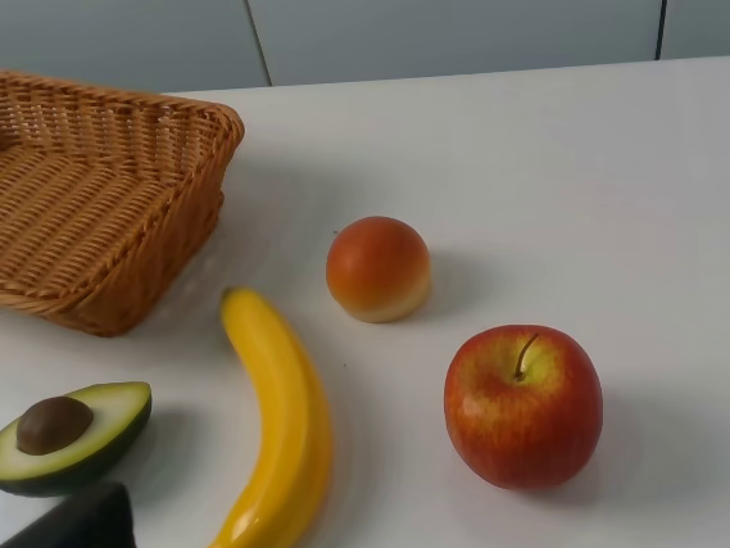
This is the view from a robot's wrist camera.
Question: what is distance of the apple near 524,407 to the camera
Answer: 0.350 m

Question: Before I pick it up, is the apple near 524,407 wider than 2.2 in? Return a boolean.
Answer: true

